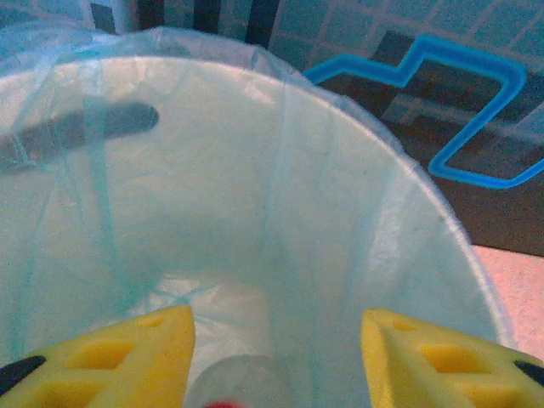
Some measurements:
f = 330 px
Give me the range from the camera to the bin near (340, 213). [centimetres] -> 21.3 centimetres
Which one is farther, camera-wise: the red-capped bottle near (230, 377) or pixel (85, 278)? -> The red-capped bottle near (230, 377)
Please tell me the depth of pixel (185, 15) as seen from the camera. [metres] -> 0.261 metres
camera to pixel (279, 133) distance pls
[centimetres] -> 19.9 centimetres
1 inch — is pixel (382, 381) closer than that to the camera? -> No
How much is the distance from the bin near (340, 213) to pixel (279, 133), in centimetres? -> 6.4 centimetres
